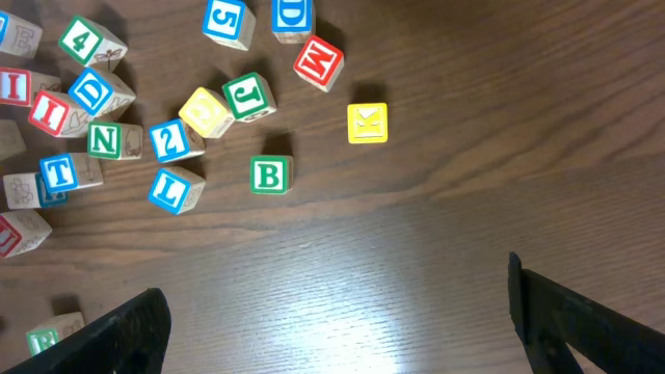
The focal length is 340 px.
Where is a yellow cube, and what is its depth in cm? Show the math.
Position in the image: (368, 114)
Edges: (348, 123), (387, 123)
Span in the image = 387 - 348 = 39 px
Actual span: about 3.0 cm
Distance = focal length * actual span / span in the image = 340 * 3.0 / 39 = 26.2 cm
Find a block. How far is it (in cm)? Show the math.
Position in the image: (177, 190)
Edges: (156, 180), (196, 200)
Span in the image = sqrt((196 - 156)^2 + (200 - 180)^2) = 45 px
Actual span: about 3.6 cm
Distance = focal length * actual span / span in the image = 340 * 3.6 / 45 = 27.2 cm
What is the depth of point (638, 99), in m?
0.28
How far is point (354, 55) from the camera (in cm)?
28.7
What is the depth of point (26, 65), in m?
0.31
